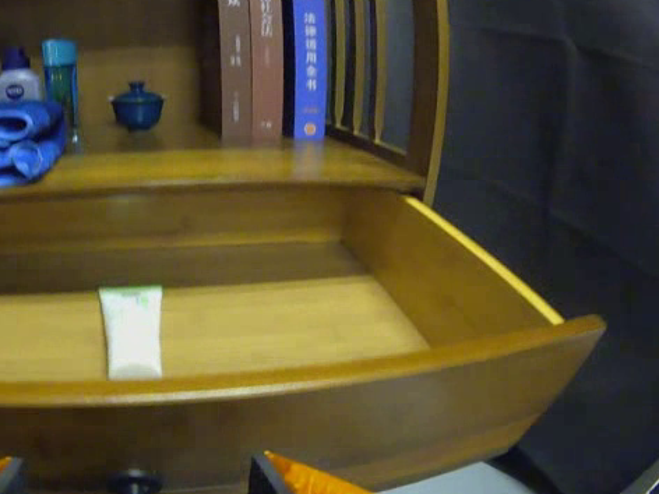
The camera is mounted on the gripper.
I want to know how far the little blue lidded cup seen at (137, 105) is from the cabinet seen at (115, 175). (in cm) -> 20.1 cm
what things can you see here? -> an open wooden drawer, a white tube, books, a blue lidded cup, a blue cloth, two bottles, orange gripper tips
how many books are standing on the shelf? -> three
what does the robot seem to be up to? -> maybe opening or closing a drawer, or moving something in or out of it
Let me check the distance from the pale tube seen at (130, 328) to the point at (127, 237). (in cm) -> 15.6 cm
